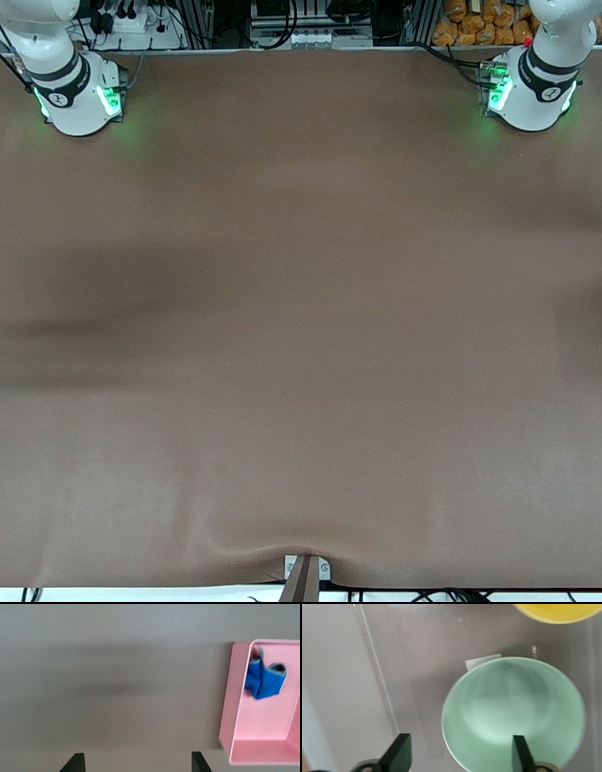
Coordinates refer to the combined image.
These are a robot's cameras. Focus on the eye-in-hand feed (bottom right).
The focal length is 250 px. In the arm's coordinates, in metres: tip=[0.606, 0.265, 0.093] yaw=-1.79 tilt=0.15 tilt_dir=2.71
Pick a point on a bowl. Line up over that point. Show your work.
Bowl: at (513, 715)
Going straight down, the gripper lands at: (470, 699)
Gap right in the image ~ 0.047 m
Gap up in the image ~ -0.020 m
Image right, in the arm's axes = (cos(yaw), sin(yaw)) = (cos(-1.79), sin(-1.79)) = (-0.217, -0.976)
Image up, in the arm's axes = (-sin(yaw), cos(yaw)) = (0.976, -0.217)
Move = gap right * image right + gap up * image up = 0.047 * (-0.217, -0.976) + (-0.020) * (0.976, -0.217) = (-0.030, -0.042) m
Target = tip + move = (0.606, 0.265) + (-0.030, -0.042) = (0.576, 0.223) m
Distance to move = sqrt((-0.030)**2 + (-0.042)**2) = 0.052 m
Lined up already (within 0.02 m)? 0.052 >= 0.02, so no
